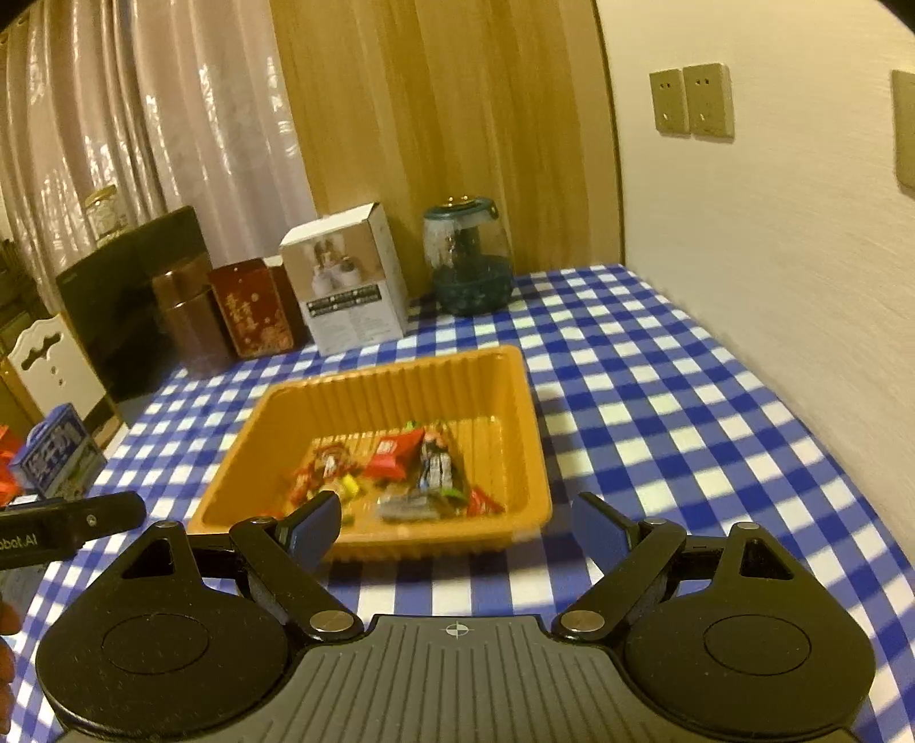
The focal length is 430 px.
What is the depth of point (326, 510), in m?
0.11
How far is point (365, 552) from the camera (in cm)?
29.4
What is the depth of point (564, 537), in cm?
29.5
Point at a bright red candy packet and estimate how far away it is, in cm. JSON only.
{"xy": [395, 452], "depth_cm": 36.4}
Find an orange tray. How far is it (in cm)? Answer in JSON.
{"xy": [474, 390], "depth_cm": 41.5}
